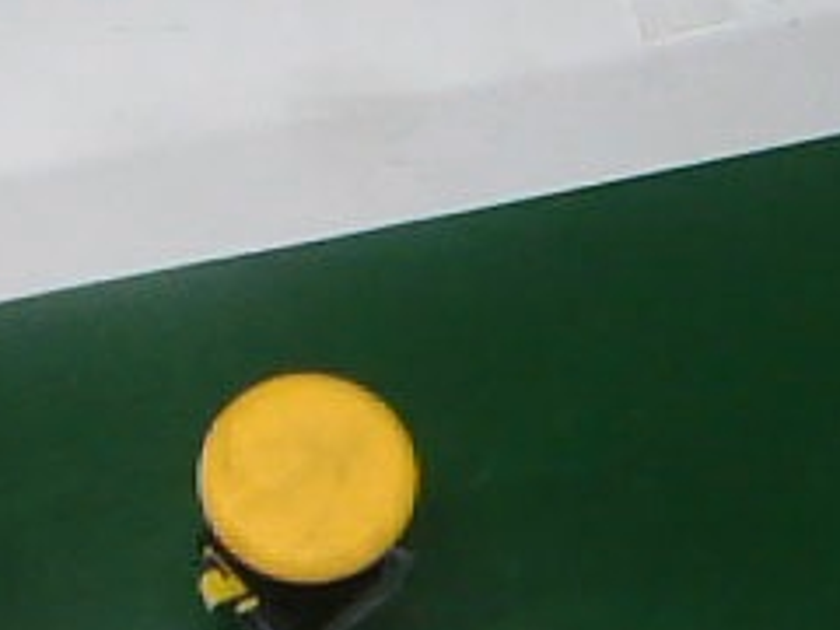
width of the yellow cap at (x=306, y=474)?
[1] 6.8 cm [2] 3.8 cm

[2] 3.8 cm

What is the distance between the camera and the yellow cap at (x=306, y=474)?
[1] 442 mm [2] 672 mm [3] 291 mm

[3] 291 mm

